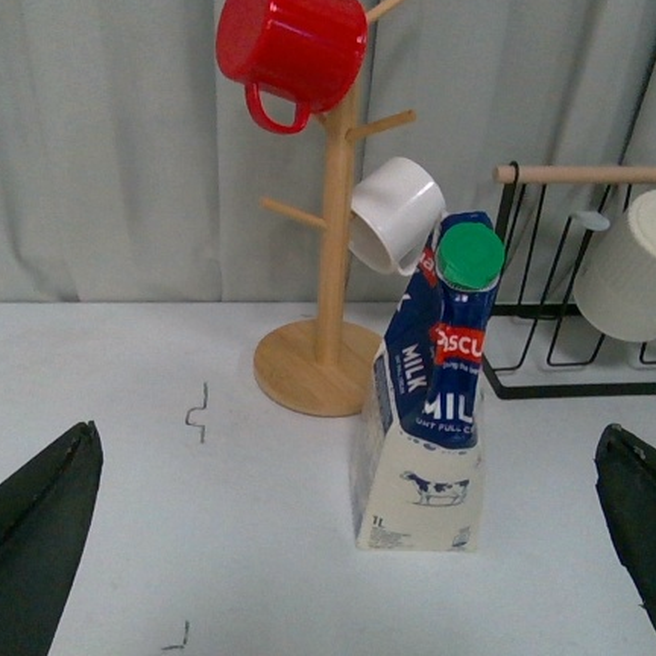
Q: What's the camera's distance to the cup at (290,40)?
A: 13.3 inches
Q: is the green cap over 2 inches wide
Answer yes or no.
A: no
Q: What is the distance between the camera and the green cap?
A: 10.9 inches
